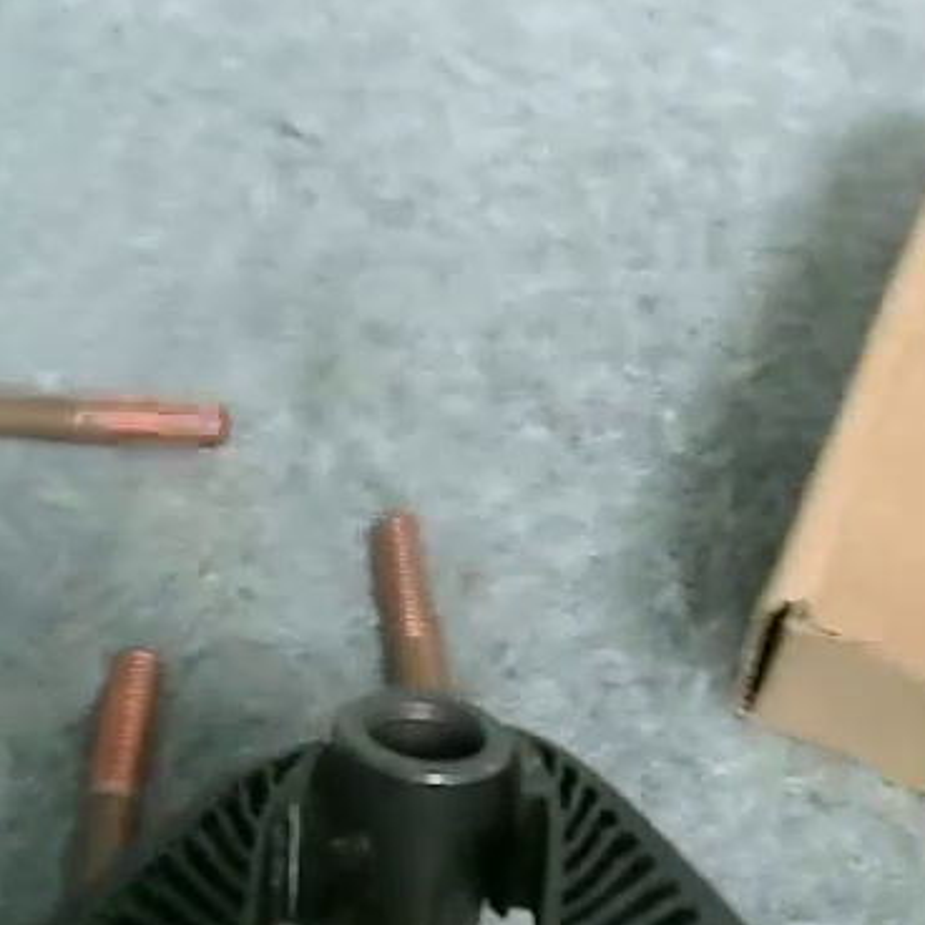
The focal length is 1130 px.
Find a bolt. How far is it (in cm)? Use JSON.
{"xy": [403, 602], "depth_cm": 20.9}
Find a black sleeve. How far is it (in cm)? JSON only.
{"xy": [380, 891], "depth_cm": 11.5}
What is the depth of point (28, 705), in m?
0.208
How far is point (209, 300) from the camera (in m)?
0.265
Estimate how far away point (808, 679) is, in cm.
17.9
